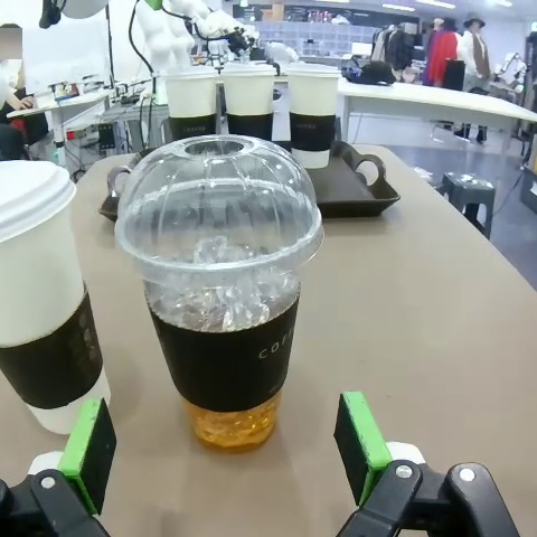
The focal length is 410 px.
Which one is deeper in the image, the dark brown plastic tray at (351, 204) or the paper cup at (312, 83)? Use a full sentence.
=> Seen from the camera, of the paper cup at (312, 83) and the dark brown plastic tray at (351, 204) the further one is the paper cup.
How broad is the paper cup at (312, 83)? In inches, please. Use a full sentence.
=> The span of the paper cup at (312, 83) from edge to edge is 2.8 in.
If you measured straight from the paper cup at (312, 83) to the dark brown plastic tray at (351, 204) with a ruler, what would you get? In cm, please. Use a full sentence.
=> From the paper cup at (312, 83) to the dark brown plastic tray at (351, 204) it is 21.8 cm.
